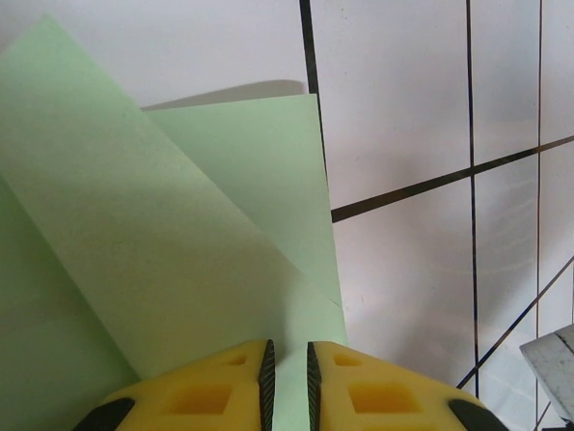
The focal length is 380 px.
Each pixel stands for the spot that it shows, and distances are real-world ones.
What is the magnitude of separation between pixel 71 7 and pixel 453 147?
144 millimetres

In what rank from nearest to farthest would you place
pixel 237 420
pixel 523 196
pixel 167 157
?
pixel 237 420, pixel 167 157, pixel 523 196

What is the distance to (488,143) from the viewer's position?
7.28 inches

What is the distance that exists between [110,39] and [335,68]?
0.062 meters

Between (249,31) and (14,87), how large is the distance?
0.165ft

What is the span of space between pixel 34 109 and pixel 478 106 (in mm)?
175

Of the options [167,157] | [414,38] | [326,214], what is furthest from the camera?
[414,38]

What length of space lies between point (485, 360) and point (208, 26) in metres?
0.208

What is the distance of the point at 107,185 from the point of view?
7.0cm

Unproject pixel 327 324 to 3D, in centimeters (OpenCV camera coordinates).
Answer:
(1.2, 3.2, 11.4)

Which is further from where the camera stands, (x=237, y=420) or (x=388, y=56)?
(x=388, y=56)

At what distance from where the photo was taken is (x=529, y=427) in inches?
10.36

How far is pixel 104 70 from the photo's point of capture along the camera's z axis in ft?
0.223

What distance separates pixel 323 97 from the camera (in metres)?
0.106

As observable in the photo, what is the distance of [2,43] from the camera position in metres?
0.058

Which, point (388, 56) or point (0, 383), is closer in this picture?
point (0, 383)

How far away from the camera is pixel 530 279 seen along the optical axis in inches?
9.59

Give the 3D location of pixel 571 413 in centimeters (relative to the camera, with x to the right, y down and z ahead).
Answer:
(6.2, 4.3, 8.3)

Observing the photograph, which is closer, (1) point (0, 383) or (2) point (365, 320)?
(1) point (0, 383)

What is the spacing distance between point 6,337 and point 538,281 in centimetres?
29.3

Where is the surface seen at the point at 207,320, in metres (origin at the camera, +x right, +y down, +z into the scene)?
(-0.018, 0.024, 0.088)

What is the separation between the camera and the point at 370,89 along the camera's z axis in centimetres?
12.0

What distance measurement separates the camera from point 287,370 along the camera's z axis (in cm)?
10.5
